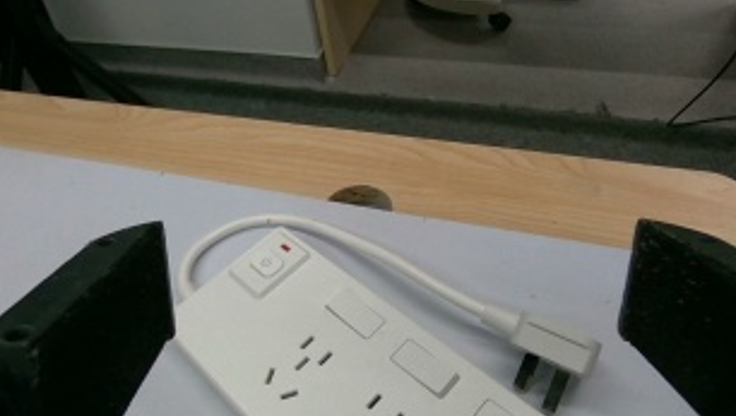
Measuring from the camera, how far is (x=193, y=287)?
302 millimetres

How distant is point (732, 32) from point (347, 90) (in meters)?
1.153

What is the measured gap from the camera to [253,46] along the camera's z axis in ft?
5.179

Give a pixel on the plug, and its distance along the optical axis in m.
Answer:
(549,352), 0.229 m

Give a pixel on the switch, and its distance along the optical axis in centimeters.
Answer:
(270, 265), 28.3 centimeters

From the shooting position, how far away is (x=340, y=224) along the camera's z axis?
1.100ft

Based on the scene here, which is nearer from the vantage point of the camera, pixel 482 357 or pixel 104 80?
pixel 482 357

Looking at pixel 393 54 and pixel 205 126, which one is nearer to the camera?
pixel 205 126

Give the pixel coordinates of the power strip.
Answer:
[371,390]

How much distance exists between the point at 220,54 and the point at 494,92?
2.784ft

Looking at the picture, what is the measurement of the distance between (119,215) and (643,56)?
5.185ft

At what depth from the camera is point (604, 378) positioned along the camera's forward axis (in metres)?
0.250

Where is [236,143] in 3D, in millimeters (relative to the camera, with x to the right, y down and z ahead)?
(-111, -55, 439)

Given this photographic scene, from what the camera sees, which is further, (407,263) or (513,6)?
(513,6)

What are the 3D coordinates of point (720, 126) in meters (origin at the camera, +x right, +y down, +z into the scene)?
(0.861, -0.200, 1.302)

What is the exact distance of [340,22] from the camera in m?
1.575

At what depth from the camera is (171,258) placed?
0.328 metres

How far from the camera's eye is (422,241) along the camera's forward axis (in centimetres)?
31.8

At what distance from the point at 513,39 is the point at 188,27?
1.009 metres

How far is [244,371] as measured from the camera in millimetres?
243
